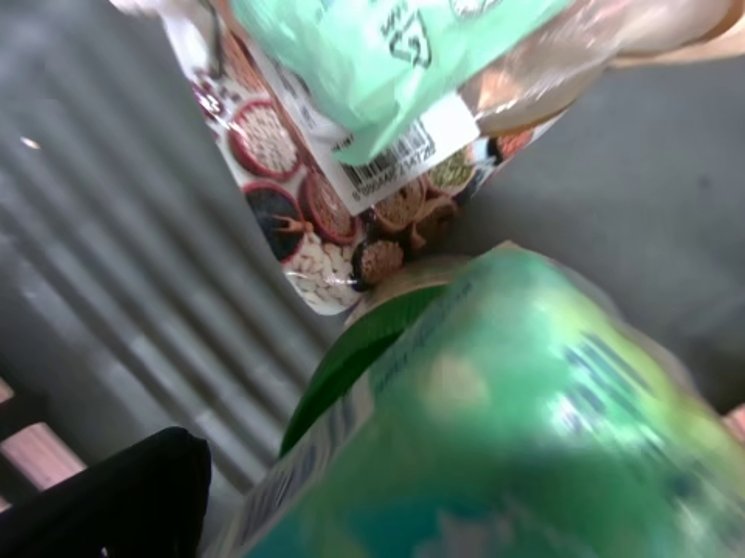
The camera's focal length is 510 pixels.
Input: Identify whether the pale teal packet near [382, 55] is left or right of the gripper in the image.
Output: Left
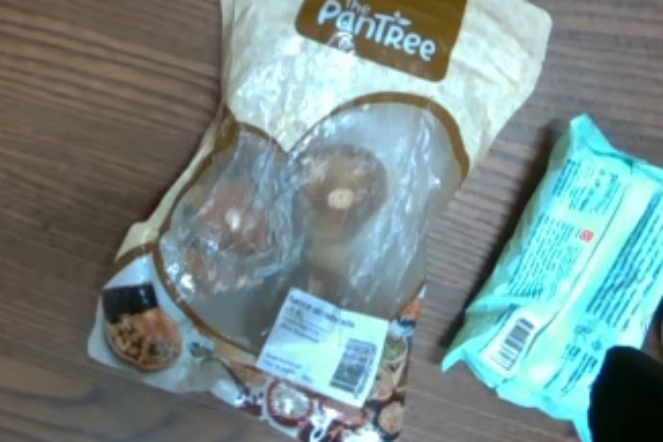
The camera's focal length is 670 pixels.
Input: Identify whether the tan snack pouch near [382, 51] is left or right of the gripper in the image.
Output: Right
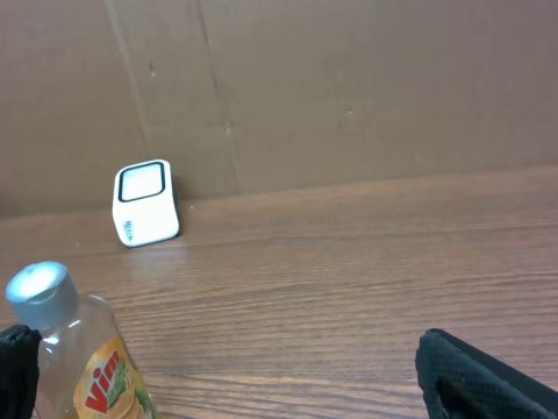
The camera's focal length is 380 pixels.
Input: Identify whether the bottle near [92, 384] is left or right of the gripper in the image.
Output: Left
